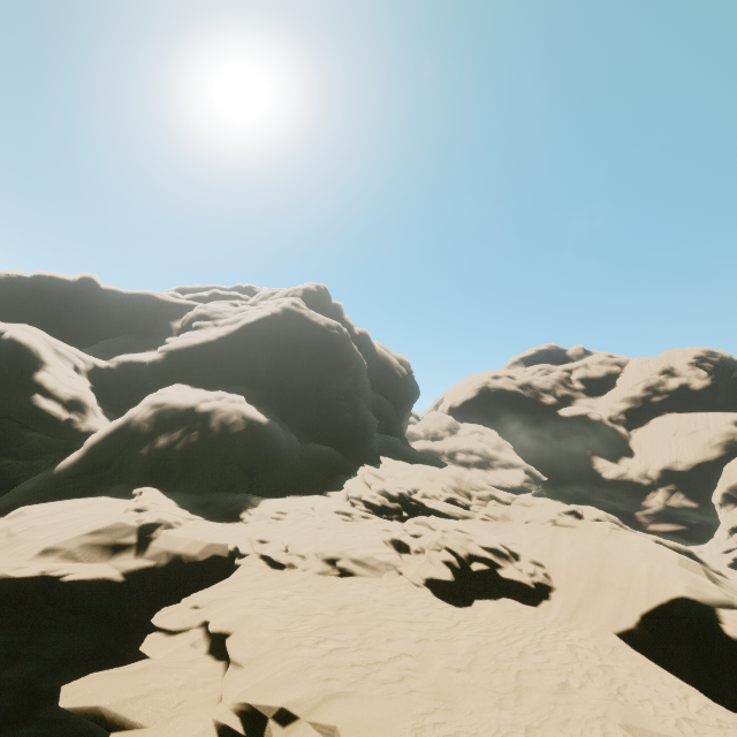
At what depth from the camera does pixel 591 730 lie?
4.95 meters

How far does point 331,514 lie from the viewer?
18.5 meters

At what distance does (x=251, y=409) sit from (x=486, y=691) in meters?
24.5

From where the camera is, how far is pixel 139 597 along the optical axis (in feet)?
45.6

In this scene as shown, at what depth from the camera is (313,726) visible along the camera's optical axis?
4.68 metres

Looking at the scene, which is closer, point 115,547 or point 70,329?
point 115,547

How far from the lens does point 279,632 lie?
7.55 m

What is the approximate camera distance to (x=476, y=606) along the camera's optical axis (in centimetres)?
1155

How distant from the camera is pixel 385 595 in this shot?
11.0 meters

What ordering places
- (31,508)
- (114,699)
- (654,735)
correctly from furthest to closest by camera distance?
(31,508)
(114,699)
(654,735)

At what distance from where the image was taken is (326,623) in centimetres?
842

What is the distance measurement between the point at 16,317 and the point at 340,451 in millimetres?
40297

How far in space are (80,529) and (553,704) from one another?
17.7m

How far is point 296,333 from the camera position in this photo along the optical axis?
42.5 m

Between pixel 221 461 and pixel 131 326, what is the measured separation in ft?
101

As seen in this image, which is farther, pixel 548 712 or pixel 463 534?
pixel 463 534

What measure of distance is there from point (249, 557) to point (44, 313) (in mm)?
45969

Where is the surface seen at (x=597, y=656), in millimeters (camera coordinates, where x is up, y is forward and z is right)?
(-6042, 7719, 4788)

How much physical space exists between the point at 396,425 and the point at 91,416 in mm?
42766

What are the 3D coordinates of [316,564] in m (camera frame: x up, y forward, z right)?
(-6.69, 12.55, -1.79)

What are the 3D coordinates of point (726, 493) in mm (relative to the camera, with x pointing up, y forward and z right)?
(-19199, 56625, 54944)

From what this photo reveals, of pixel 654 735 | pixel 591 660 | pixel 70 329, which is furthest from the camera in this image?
pixel 70 329

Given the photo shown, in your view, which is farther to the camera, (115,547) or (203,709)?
(115,547)
